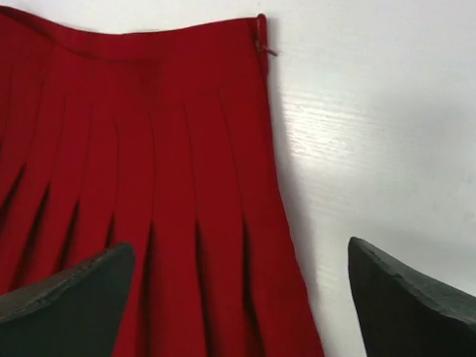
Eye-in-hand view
### Quick one: is the red cloth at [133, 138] leftward of the tool tip?
yes

### How far is the red cloth in front of your fingers, counting only the direction they point (millimeters)? A rough figure will do. Answer in a sentence.
The gripper's remaining advance to be level with the red cloth is 193 mm.

